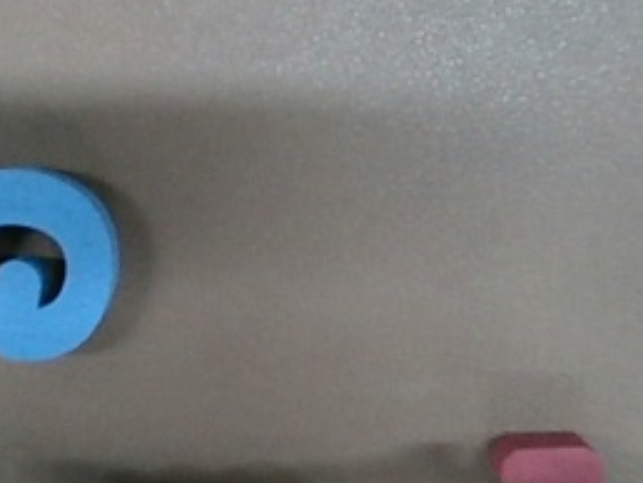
Question: Report the point-to-point distance between pixel (x=397, y=33) and pixel (x=123, y=33). [inches]
Answer: 1.8 inches

Question: distance from camera to pixel (x=442, y=165)? [inches]
Answer: 6.4 inches

Question: What's the depth to pixel (x=589, y=202)? [inches]
Answer: 6.5 inches

Question: Quick one: depth of pixel (x=601, y=23)? [inches]
Answer: 6.3 inches

